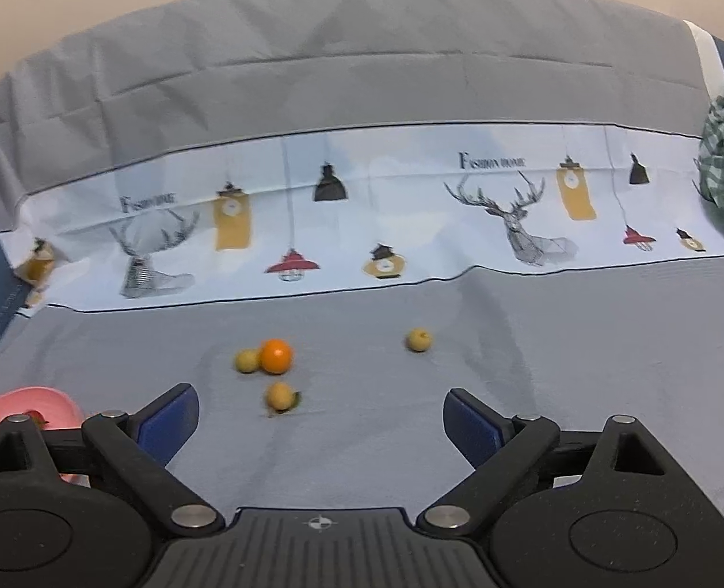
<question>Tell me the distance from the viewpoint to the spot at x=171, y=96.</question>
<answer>0.58 metres or so.</answer>
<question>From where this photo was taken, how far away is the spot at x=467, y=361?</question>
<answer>Roughly 0.46 metres.</answer>
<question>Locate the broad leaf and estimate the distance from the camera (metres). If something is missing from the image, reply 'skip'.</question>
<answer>skip</answer>
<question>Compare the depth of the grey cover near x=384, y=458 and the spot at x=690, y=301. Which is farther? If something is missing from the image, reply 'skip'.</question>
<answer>The spot at x=690, y=301, it's more distant.</answer>
